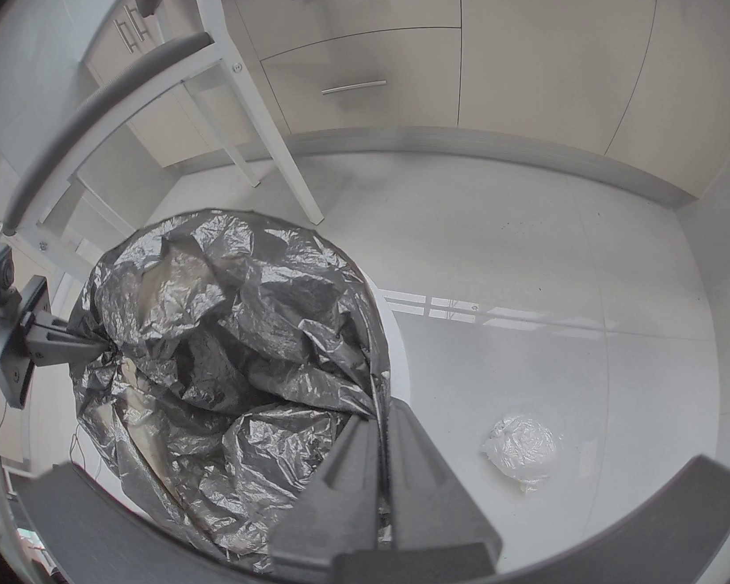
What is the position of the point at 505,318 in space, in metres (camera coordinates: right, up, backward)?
(0.237, -0.047, -0.345)

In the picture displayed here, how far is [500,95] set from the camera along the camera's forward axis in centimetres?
32.2

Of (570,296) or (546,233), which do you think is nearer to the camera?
(570,296)

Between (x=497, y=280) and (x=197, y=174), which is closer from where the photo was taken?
(x=497, y=280)

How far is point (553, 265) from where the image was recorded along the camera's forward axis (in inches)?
14.12

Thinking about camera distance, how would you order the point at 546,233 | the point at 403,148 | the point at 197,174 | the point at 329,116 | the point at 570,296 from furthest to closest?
the point at 197,174, the point at 403,148, the point at 329,116, the point at 546,233, the point at 570,296

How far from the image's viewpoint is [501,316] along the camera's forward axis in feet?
1.143

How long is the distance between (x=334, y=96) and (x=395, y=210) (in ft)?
1.040

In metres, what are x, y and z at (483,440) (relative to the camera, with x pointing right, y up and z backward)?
(0.172, -0.223, -0.279)

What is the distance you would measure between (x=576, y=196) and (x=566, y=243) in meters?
0.184

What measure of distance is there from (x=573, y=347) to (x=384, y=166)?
59.8 centimetres

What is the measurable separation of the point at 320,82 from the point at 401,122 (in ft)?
0.699

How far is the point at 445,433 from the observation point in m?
0.297

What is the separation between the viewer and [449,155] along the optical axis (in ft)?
1.780

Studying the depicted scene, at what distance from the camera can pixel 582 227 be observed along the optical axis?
37.4 centimetres

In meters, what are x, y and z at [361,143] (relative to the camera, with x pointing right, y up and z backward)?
(-0.013, 0.432, -0.589)

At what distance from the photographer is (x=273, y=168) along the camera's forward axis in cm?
67.7

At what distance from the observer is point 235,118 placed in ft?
1.695

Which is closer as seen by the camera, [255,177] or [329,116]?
[329,116]

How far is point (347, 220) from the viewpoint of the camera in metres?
0.503

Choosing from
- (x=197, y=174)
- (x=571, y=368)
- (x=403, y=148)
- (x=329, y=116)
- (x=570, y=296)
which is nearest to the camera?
(x=571, y=368)

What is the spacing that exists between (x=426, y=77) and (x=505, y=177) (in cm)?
30.7

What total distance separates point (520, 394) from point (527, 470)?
12.2 centimetres
